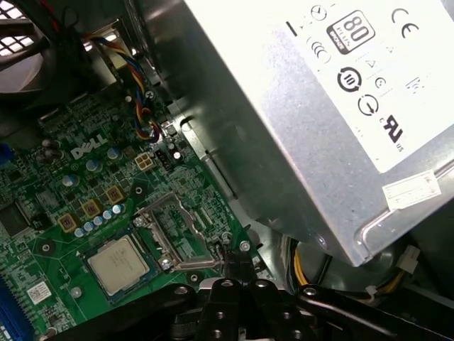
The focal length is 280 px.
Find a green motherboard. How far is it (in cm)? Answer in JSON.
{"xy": [42, 214], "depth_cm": 19.7}
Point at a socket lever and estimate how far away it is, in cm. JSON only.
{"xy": [193, 265], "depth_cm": 20.5}
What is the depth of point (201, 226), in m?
0.208
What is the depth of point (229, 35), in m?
0.071
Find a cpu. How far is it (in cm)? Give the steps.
Pixel: (117, 265)
Edges: (106, 245), (131, 285)
Size in the image = sqrt((131 - 106)^2 + (285 - 245)^2) = 47 px
Physical size: about 3.3 cm
Distance from the camera = focal length * physical size / size in the image = 280 * 3.3 / 47 = 19.7 cm
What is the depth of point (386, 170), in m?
0.072
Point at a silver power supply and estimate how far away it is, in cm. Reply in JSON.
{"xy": [319, 106], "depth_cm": 7.2}
